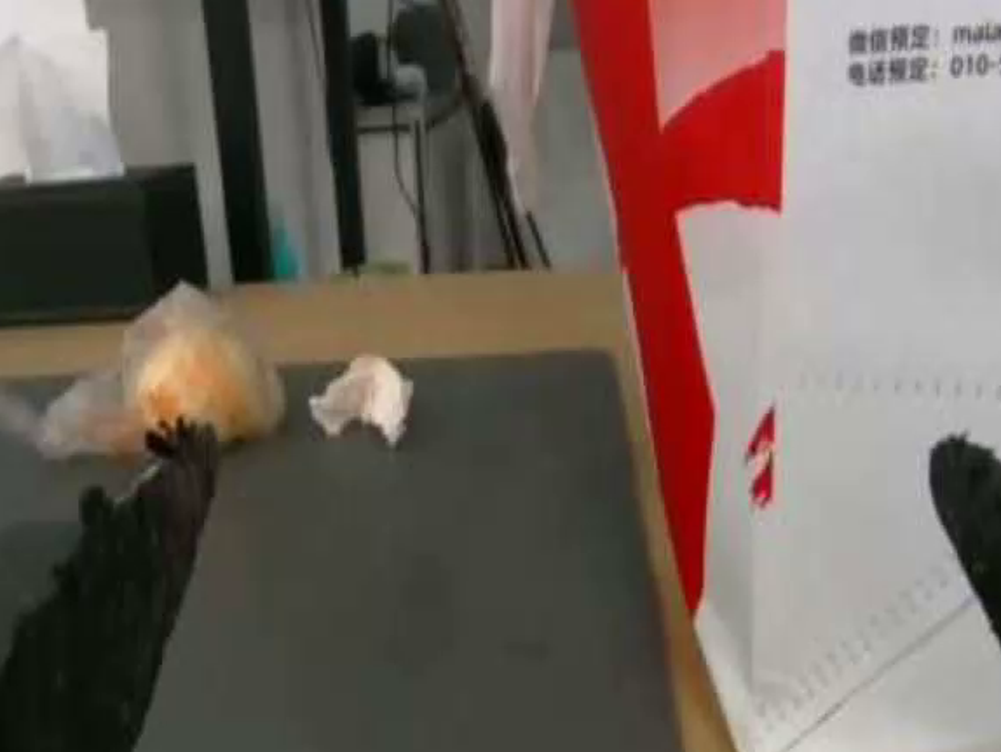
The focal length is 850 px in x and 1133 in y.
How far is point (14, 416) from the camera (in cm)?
50.9
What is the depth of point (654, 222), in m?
0.267
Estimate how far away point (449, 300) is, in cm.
71.5
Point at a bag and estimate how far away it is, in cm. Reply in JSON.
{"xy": [965, 103], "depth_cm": 21.6}
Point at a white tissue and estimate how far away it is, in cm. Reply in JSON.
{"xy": [372, 391], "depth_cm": 51.5}
